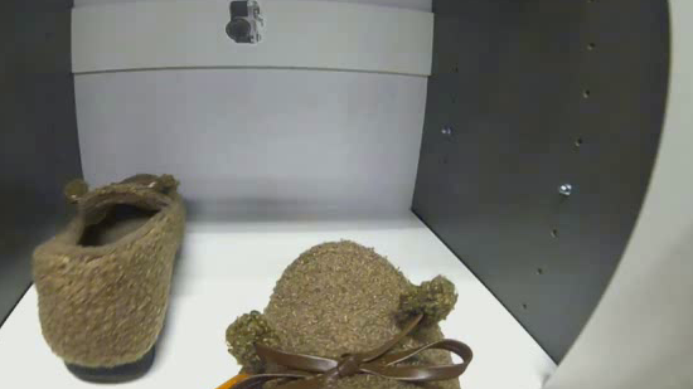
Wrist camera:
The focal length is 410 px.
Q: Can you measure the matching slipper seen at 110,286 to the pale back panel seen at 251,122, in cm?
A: 23.9cm
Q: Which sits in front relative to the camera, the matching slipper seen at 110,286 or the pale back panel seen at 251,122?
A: the matching slipper
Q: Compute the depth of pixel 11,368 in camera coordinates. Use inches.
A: 6.0in
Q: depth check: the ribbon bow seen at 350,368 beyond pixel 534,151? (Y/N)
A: N
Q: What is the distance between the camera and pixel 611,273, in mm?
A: 178mm
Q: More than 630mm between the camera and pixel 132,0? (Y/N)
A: N
